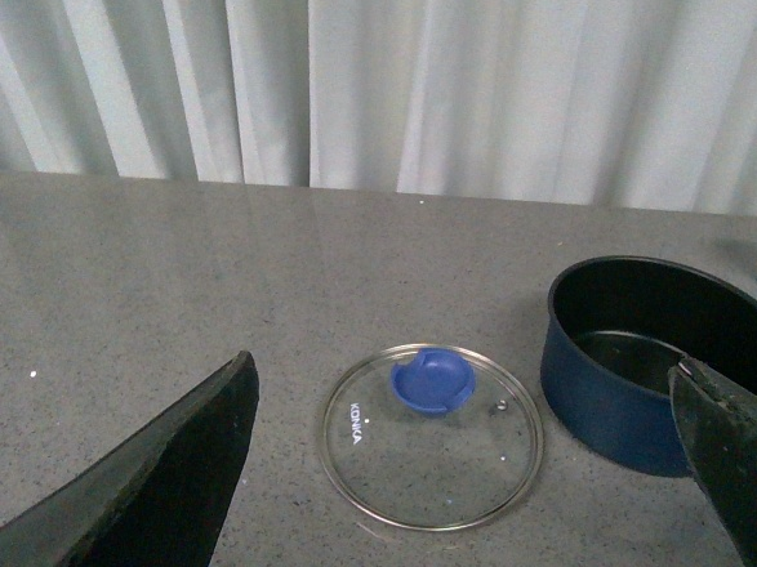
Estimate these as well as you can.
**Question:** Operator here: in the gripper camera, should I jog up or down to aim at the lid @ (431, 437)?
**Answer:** down

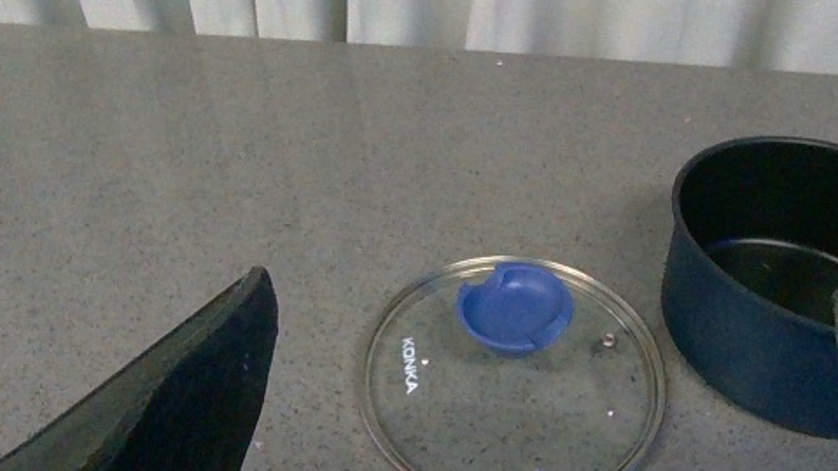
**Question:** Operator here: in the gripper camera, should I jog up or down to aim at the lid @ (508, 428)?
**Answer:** down

